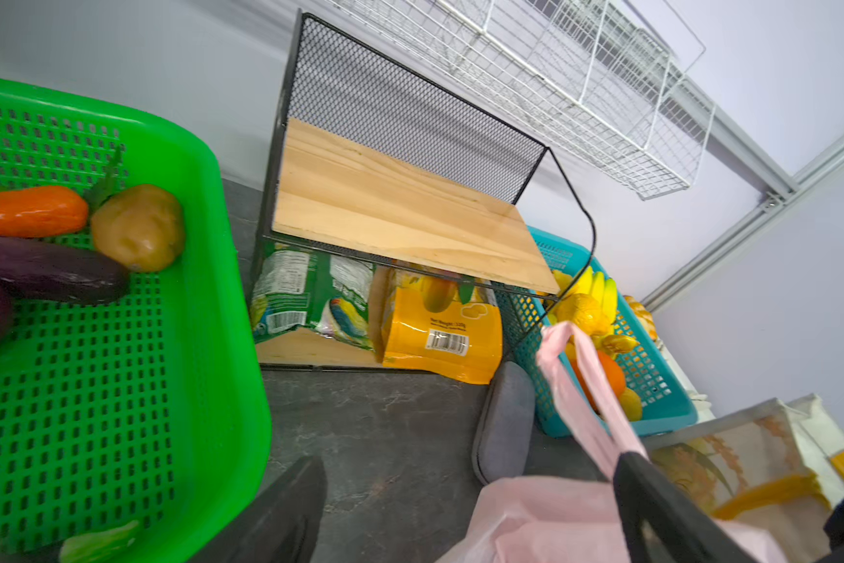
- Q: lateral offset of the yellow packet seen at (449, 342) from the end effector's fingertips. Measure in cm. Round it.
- 1 centimeter to the left
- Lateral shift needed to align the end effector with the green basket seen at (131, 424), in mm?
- 245 millimeters to the left
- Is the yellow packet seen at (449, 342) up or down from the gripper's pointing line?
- down
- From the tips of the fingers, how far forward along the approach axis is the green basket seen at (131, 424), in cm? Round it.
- 12 centimeters
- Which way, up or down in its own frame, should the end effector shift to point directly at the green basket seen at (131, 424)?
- down
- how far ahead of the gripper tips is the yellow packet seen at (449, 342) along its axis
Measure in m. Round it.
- 0.23 meters
